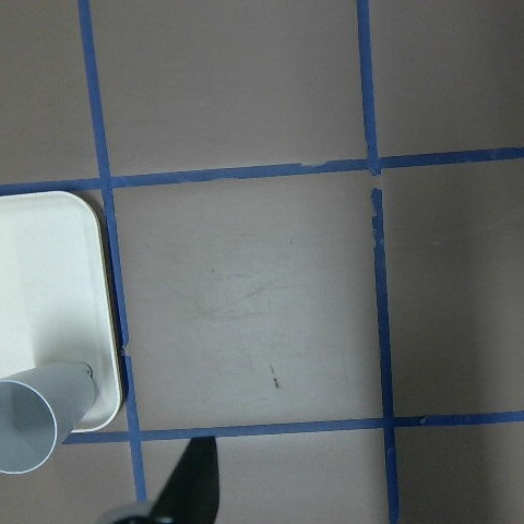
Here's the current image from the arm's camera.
With respect to the fingers, the cup at 30,408 is located on the left.
The cup at 30,408 sits 448 mm from the camera.
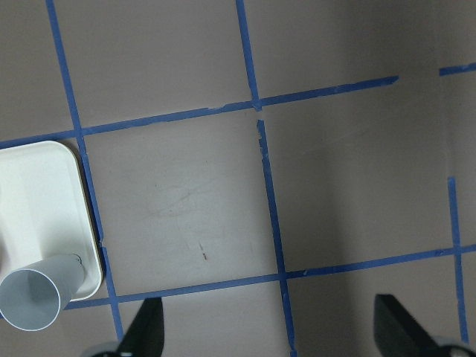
With respect to the fingers, the cup at 37,290 is located on the left.
The cup at 37,290 sits 449 mm from the camera.
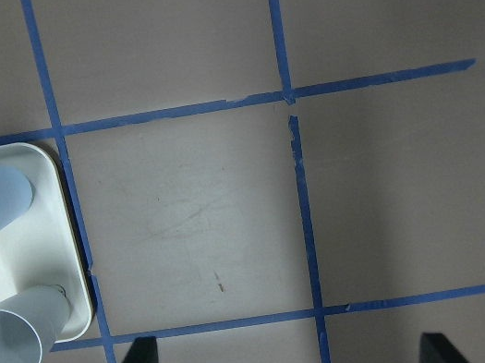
With respect to the fingers, the cup at 8,336 is located on the left.
The cup at 8,336 sits 444 mm from the camera.
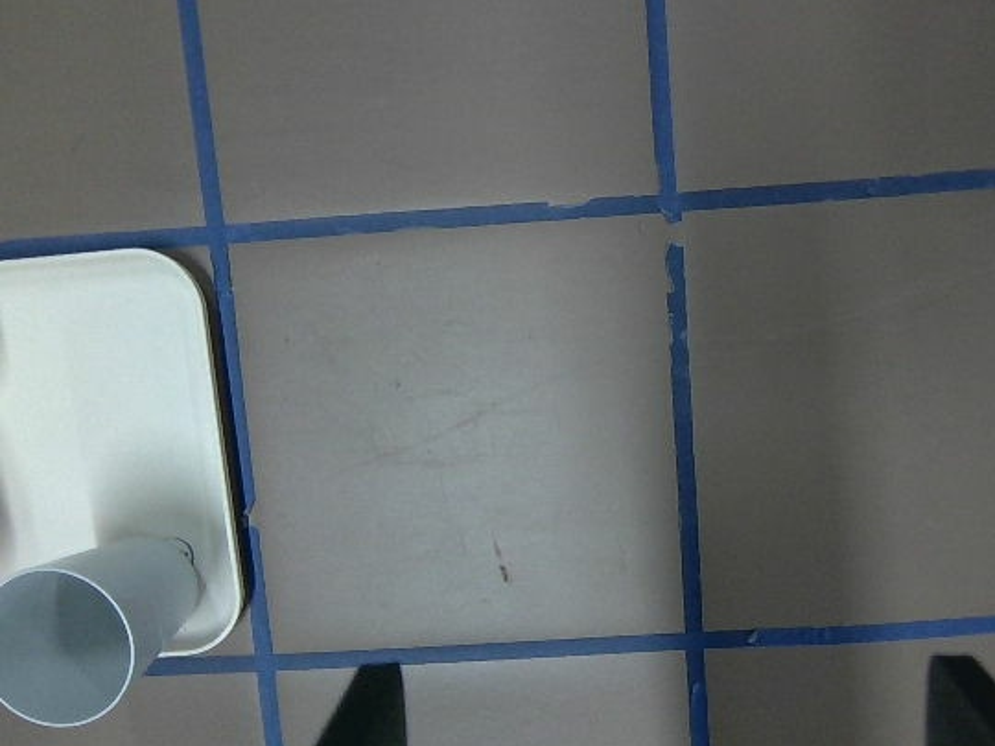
With respect to the fingers, the cup at 87,617 is located on the left.
The cup at 87,617 sits 447 mm from the camera.
